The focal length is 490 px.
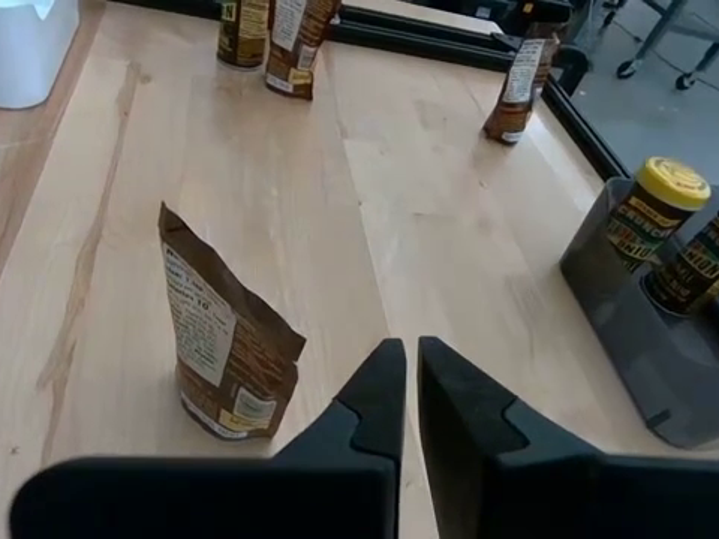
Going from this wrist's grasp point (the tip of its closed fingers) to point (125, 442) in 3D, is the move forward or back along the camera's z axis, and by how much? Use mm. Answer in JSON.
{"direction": "forward", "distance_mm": 131}

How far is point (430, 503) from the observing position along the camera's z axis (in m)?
0.259

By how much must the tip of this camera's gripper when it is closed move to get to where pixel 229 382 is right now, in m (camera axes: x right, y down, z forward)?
(-0.069, 0.031, 0.107)

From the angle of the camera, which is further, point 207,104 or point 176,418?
point 207,104

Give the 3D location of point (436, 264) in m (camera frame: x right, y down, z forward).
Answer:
(0.061, -0.004, 0.385)

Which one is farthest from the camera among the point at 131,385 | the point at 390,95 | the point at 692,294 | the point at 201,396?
the point at 390,95

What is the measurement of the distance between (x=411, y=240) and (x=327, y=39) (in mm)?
344

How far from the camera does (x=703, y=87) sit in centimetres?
354.7

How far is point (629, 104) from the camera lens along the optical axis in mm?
3040

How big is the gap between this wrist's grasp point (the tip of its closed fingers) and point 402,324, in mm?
228

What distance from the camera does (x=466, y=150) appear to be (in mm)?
511

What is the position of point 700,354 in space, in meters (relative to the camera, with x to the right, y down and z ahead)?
(0.280, 0.070, 0.395)

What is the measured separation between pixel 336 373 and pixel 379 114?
317 mm

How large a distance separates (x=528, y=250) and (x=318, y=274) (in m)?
0.196

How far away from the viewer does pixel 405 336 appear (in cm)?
33.0

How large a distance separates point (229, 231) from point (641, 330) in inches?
11.67

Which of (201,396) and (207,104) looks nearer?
(201,396)

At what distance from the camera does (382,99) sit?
0.538 meters

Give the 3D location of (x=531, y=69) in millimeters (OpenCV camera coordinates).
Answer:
(176, -206, 497)

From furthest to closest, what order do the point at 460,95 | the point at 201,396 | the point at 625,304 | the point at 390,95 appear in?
1. the point at 460,95
2. the point at 390,95
3. the point at 625,304
4. the point at 201,396

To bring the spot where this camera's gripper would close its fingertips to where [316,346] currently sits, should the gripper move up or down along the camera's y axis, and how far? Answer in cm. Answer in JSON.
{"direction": "down", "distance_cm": 2.9}

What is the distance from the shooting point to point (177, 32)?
520 millimetres

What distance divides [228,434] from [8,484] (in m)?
0.097

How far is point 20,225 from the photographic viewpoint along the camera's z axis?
307mm

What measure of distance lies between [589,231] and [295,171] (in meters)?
0.243

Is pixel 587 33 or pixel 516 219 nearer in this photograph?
pixel 516 219

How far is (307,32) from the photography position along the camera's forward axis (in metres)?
0.450
